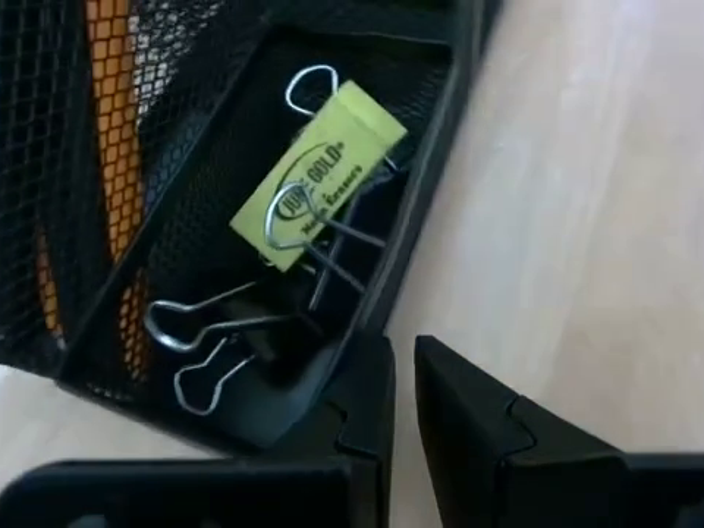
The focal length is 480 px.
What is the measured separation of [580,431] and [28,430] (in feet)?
0.47

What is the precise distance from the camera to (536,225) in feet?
0.45

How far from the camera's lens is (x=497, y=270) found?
5.25 inches

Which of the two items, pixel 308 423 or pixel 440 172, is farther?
pixel 440 172

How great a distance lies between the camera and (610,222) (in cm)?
13.4

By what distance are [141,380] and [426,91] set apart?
0.416 feet

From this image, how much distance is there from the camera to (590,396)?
11.6 centimetres

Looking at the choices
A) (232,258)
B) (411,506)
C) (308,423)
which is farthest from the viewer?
(232,258)

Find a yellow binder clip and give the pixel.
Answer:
[320,173]

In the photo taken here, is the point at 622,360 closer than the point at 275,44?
Yes

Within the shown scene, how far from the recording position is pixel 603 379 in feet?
0.39

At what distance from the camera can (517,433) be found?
0.201ft

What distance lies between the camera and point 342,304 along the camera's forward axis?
129 mm

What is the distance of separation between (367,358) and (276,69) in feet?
0.42

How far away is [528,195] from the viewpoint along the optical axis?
14.2 centimetres

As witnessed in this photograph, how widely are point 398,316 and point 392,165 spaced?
0.05m

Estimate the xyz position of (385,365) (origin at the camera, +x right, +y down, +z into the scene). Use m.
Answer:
(0.006, 0.019, 0.087)

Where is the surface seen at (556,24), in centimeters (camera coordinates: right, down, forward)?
(7.3, -8.6, 16.9)
